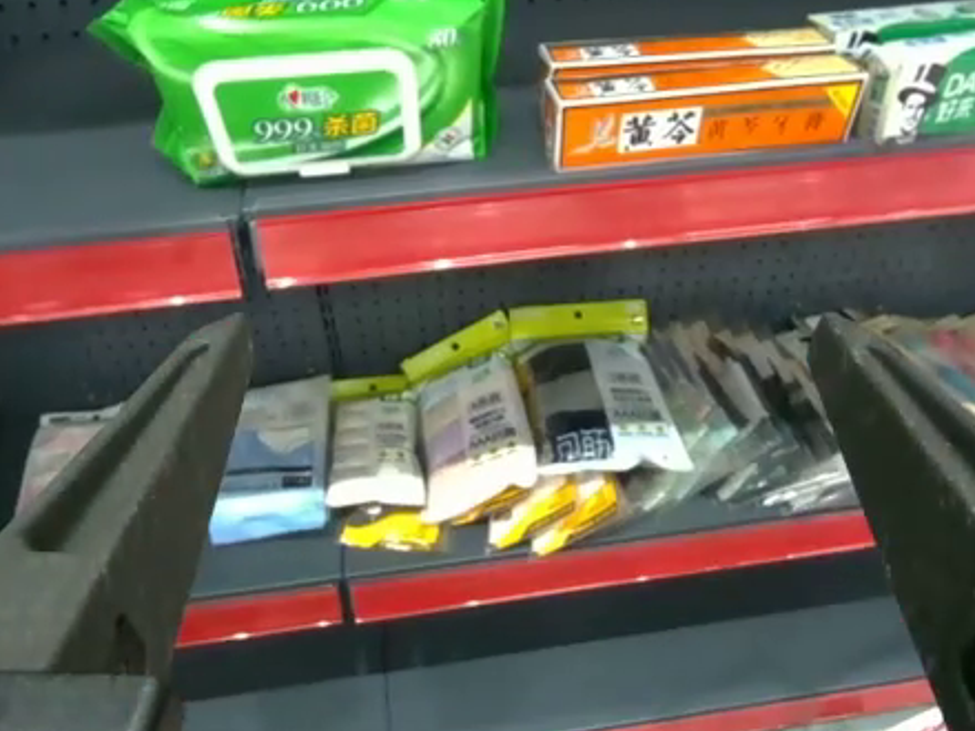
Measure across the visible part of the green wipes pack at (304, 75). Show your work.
Actual size ~ 18.2 cm
Edges: (160, 90), (497, 55)
Size in the image = sqrt((497 - 160)**2 + (90 - 55)**2) = 339 px
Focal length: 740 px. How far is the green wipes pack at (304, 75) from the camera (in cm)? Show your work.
Depth = focal length * actual size / size in the image = 740 * 18.2 / 339 = 39.7 cm
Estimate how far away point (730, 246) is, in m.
0.832
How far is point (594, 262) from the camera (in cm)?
82.6
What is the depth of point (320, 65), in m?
0.379
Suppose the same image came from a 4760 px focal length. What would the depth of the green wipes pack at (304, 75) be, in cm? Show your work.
Depth = focal length * actual size / size in the image = 4760 * 18.2 / 339 = 255.6 cm
